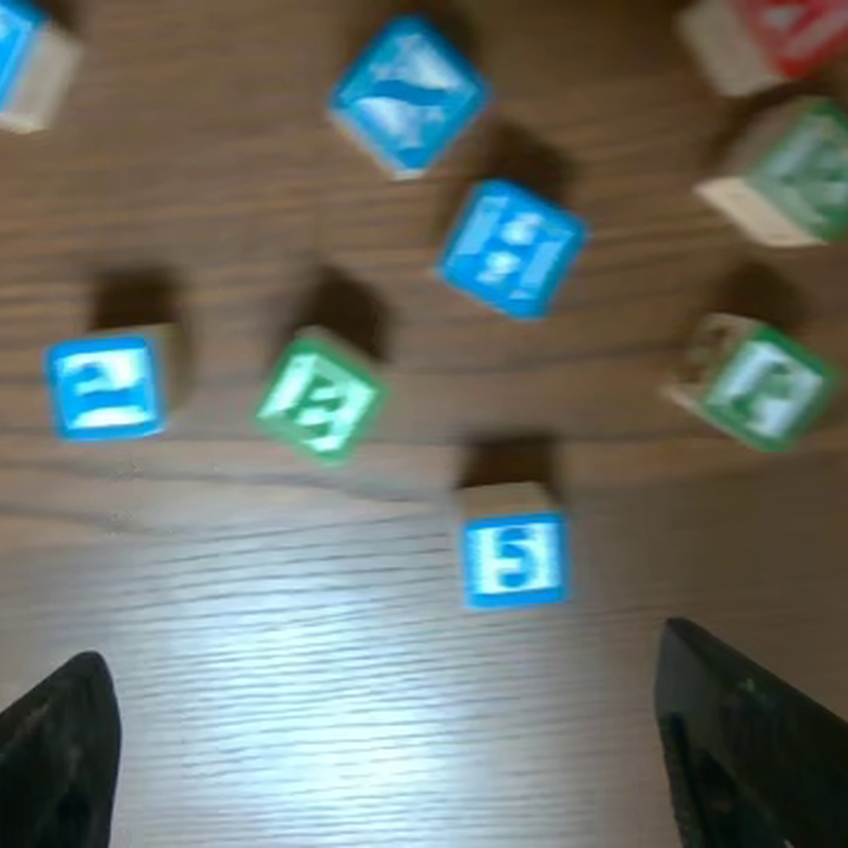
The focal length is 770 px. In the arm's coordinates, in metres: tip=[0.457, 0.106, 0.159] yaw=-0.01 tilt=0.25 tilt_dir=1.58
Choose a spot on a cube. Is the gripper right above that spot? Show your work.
Cube: at (806, 173)
Where the gripper would land: (367, 435)
Offset right in the image ≈ 0.121 m
Offset up in the image ≈ 0.081 m
Image right, in the arm's axes = (cos(yaw), sin(yaw)) = (cos(-0.01), sin(-0.01)) = (1.000, -0.010)
Image up, in the arm's axes = (-sin(yaw), cos(yaw)) = (0.010, 1.000)
Move = offset right * image right + offset up * image up = 0.121 * (1.000, -0.010) + 0.081 * (0.010, 1.000) = (0.122, 0.080) m
Target = tip + move = (0.457, 0.106) + (0.122, 0.080) = (0.579, 0.186) m
Distance to move = sqrt(0.122^2 + 0.080^2) = 0.146 m
Lined up (within 0.02 m)? 0.146 >= 0.02, so no
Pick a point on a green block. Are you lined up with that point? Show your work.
Green block: at (326, 392)
Where the gripper would land: (367, 435)
Offset right in the image ≈ -0.011 m
Offset up in the image ≈ 0.019 m
Image right, in the arm's axes = (cos(yaw), sin(yaw)) = (cos(-0.01), sin(-0.01)) = (1.000, -0.010)
Image up, in the arm's axes = (-sin(yaw), cos(yaw)) = (0.010, 1.000)
Move = offset right * image right + offset up * image up = -0.011 * (1.000, -0.010) + 0.019 * (0.010, 1.000) = (-0.011, 0.019) m
Target = tip + move = (0.457, 0.106) + (-0.011, 0.019) = (0.446, 0.125) m
Distance to move = sqrt((-0.011)^2 + 0.019^2) = 0.022 m
Lined up (within 0.02 m)? 0.022 >= 0.02, so no
